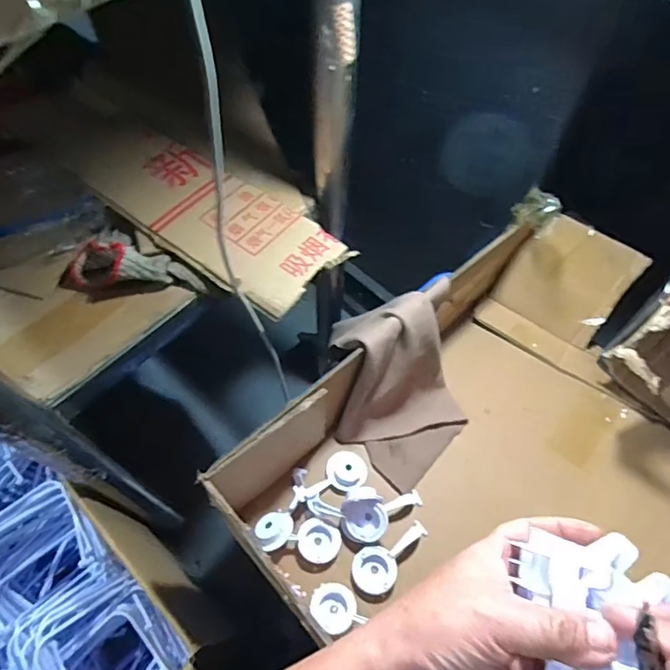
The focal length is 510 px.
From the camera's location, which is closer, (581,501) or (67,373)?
(67,373)

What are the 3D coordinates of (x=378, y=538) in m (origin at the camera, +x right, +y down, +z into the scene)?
(0.041, 0.194, 0.486)

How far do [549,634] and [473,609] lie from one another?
0.037 meters

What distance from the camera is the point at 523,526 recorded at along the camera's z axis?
0.314m

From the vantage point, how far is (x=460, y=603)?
26.0 centimetres

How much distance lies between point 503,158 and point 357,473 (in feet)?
1.234

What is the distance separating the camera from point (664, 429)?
0.556 m

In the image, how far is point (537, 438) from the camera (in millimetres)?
568

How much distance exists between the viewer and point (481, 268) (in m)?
0.572

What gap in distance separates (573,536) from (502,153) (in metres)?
0.406

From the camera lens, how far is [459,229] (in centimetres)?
64.4

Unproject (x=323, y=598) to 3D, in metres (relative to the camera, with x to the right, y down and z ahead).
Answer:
(-0.011, 0.242, 0.469)

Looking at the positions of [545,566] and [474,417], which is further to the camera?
[474,417]

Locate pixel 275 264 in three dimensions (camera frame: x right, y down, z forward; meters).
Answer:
(-0.054, -0.065, 0.469)

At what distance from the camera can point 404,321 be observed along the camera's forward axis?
0.486 meters

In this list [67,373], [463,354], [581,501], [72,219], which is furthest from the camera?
[463,354]

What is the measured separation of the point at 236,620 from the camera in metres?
0.746

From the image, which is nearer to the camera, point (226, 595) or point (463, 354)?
point (463, 354)

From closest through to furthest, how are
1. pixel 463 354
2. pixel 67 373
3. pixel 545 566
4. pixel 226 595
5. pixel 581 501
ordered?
pixel 545 566, pixel 67 373, pixel 581 501, pixel 463 354, pixel 226 595

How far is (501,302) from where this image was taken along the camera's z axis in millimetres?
620

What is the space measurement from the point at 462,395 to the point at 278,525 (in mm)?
250

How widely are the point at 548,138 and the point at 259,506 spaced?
488 mm

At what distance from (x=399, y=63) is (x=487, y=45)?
0.285ft
